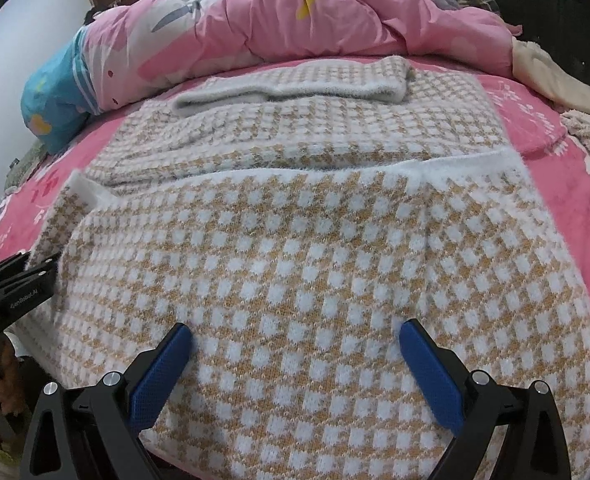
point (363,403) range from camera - 0.087 m
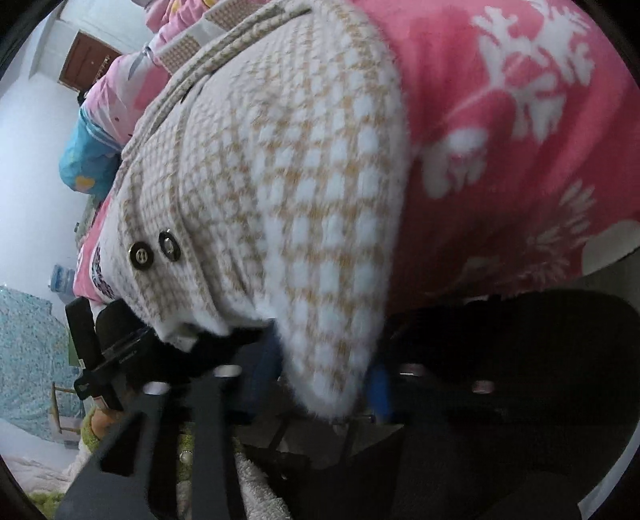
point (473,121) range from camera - 0.065 m
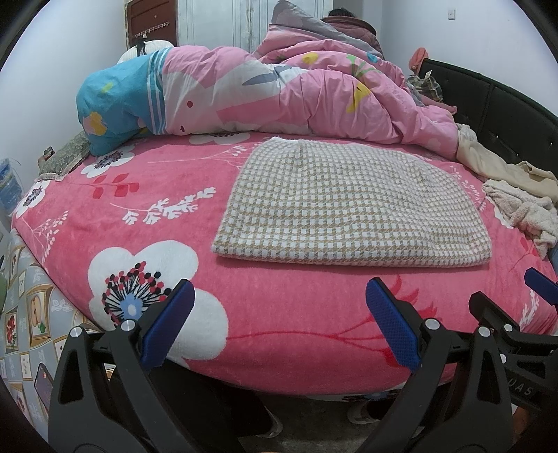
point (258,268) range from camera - 0.261 m
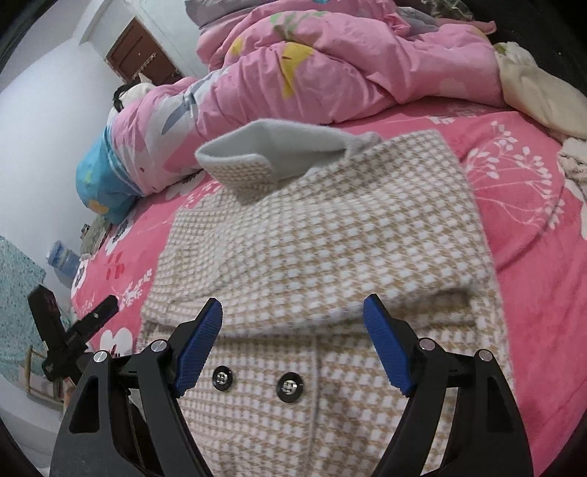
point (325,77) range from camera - 0.310 m
